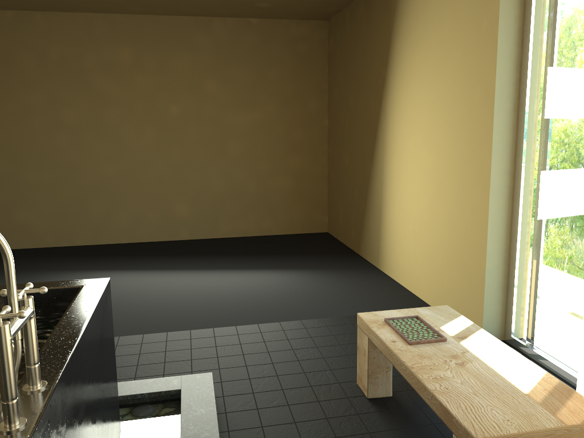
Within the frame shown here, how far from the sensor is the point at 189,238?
6303mm

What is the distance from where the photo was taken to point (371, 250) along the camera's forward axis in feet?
16.7

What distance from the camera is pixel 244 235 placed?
254 inches

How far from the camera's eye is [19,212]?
585cm

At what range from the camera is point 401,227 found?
4.36m

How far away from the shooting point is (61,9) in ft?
18.1

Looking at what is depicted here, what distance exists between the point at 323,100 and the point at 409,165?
8.27 ft

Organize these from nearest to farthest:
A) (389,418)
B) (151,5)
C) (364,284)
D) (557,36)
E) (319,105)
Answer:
(389,418) → (557,36) → (364,284) → (151,5) → (319,105)

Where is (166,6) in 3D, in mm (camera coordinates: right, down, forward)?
(-1342, -2195, 5421)

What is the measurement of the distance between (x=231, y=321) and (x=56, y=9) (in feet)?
13.5

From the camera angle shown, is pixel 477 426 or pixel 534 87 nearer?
pixel 477 426

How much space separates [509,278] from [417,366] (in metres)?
1.43

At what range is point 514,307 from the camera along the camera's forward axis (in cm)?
315

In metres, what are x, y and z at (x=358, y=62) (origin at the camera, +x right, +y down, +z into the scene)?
(0.69, -1.54, 5.23)

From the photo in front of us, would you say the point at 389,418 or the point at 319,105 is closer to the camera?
the point at 389,418

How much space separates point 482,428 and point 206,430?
3.77ft

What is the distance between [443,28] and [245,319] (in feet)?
8.14

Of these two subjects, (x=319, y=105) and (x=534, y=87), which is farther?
(x=319, y=105)

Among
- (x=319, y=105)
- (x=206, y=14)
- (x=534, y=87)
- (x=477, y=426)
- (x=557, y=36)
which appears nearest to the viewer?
(x=477, y=426)

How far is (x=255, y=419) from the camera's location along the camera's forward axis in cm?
239

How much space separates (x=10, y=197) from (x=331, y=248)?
147 inches

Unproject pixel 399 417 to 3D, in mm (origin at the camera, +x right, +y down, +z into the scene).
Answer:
(509, 977, 2394)

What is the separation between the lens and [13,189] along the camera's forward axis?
5.80 meters
